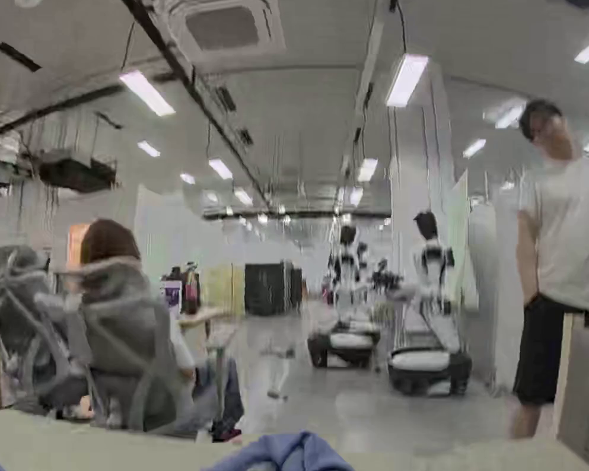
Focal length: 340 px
Need depth of the spot at pixel (68, 158) from the camera.
About 5.32 m.

Where along the depth axis is the spot at pixel (267, 370), counting from the camera?
About 3.21 m.

am i right that the spot at pixel (78, 457) is further from camera than the spot at pixel (164, 42)
Nope.

